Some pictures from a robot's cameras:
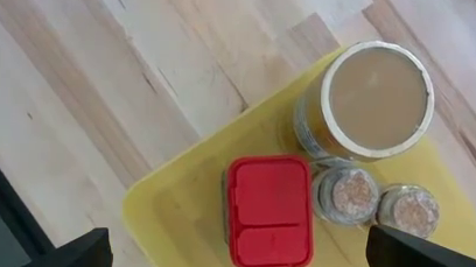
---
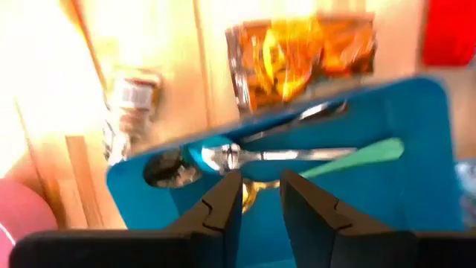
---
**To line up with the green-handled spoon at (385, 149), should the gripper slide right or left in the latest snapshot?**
Right.

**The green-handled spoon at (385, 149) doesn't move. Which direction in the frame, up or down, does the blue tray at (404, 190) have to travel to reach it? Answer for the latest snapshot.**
Up.

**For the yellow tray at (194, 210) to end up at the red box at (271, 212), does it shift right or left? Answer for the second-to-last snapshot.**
Right.

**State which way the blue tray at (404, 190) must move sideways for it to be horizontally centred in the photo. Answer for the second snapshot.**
Left.

